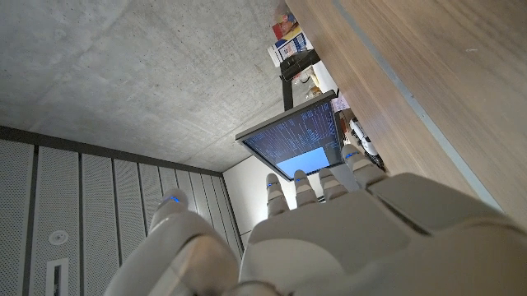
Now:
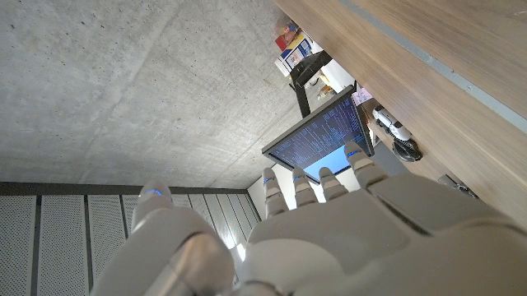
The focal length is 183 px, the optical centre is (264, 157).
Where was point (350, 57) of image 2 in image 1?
[335, 63]
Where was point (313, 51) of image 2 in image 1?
[307, 47]
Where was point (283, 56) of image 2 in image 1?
[277, 45]
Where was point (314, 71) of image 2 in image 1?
[301, 68]
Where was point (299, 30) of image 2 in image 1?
[296, 22]
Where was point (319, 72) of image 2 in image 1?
[310, 71]
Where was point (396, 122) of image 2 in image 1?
[367, 137]
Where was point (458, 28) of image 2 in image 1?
[421, 53]
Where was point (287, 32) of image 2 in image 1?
[285, 21]
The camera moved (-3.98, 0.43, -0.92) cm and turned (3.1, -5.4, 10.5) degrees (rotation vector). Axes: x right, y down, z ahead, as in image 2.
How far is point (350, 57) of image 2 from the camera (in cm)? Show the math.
Same point in image 1: (335, 63)
Lens distortion: small, but non-square pixels can throw off triangulation
Depth by eye ≈ 46.2 cm
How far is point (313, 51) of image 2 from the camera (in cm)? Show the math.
Same point in image 1: (307, 47)
Lens distortion: small, but non-square pixels can throw off triangulation
Depth by eye ≈ 101.5 cm
